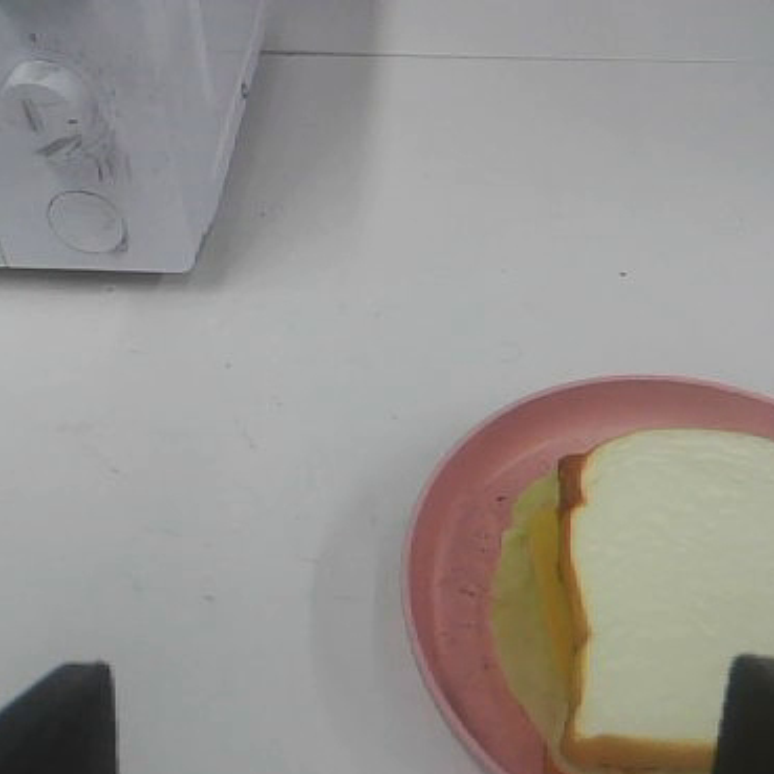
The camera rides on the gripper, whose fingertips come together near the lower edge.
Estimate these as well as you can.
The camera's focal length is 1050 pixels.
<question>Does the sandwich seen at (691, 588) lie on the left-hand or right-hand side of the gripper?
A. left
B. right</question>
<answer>B. right</answer>
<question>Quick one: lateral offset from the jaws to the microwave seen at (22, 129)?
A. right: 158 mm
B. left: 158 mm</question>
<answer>B. left: 158 mm</answer>
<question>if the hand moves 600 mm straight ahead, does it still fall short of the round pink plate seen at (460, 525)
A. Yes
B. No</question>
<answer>B. No</answer>
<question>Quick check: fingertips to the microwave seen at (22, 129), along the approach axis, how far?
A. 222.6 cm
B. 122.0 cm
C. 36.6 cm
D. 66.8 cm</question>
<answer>C. 36.6 cm</answer>
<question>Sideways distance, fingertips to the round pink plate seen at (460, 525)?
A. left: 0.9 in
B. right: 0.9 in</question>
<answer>B. right: 0.9 in</answer>
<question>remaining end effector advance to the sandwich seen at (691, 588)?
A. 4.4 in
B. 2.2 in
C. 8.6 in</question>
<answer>C. 8.6 in</answer>
